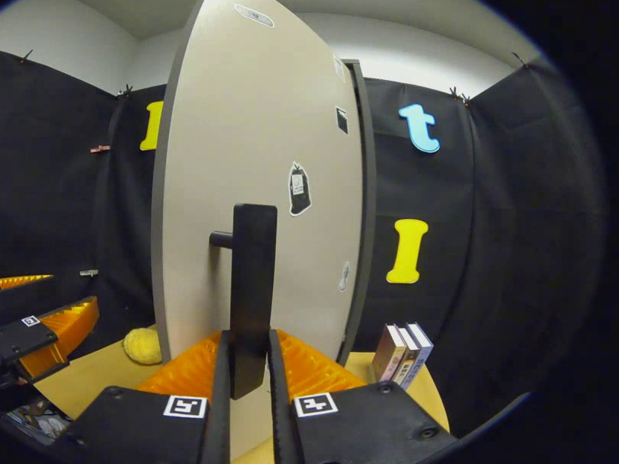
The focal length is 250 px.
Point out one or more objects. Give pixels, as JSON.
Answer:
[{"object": "door", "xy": [252, 132]}]

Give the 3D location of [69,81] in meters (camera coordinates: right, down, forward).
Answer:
(-1.193, -0.946, 0.558)

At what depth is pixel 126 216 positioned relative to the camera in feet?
2.813

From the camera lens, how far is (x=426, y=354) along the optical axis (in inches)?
18.46

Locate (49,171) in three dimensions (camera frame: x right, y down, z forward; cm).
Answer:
(-115.6, -31.8, 59.6)

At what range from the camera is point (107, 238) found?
0.828 metres

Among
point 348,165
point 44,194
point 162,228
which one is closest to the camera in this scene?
point 162,228

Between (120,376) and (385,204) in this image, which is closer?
(120,376)

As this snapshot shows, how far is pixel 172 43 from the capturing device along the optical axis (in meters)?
0.882

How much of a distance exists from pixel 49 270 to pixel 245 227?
1.235m

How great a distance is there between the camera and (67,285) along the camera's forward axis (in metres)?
0.677

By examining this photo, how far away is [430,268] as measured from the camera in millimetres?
914

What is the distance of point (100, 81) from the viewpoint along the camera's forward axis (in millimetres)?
734

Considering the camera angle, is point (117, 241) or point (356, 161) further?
point (117, 241)

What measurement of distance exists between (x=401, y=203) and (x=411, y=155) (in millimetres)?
226

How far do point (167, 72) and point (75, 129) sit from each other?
613 millimetres

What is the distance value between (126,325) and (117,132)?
1127 millimetres

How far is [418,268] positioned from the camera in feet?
3.010
